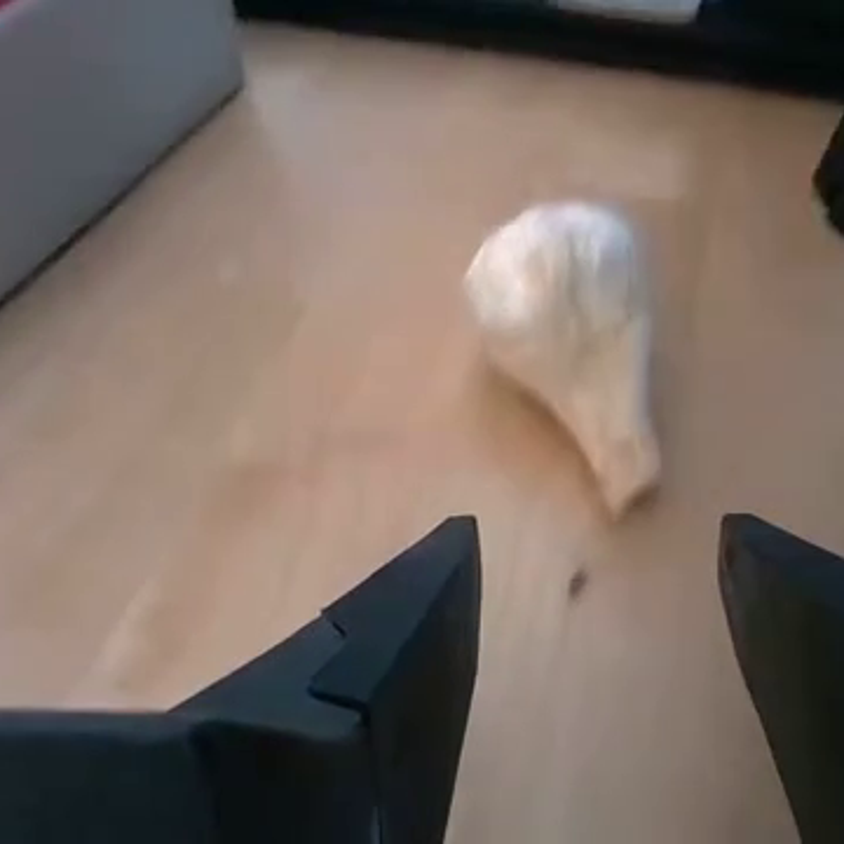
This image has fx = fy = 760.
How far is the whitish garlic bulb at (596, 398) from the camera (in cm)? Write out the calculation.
Actual size ≈ 6.5 cm
Opposite edges: (533, 207), (631, 503)
Size in the image = √((631 − 533)² + (503 − 207)²) = 312 px
Depth = focal length × actual size ÷ size in the image = 760 × 6.5 ÷ 312 = 15.8 cm
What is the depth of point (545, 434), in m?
0.168
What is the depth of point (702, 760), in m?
0.127
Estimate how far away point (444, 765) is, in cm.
8.3
